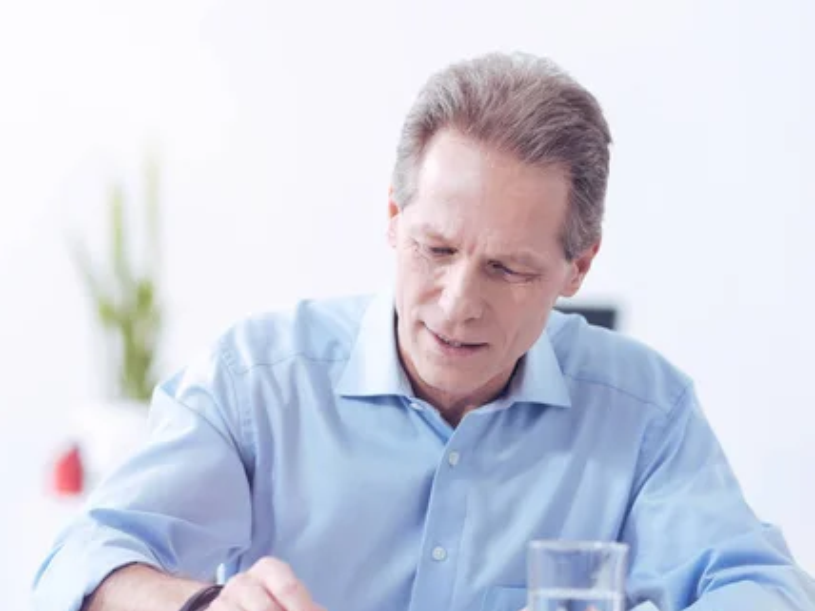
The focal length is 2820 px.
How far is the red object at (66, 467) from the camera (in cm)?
512.7
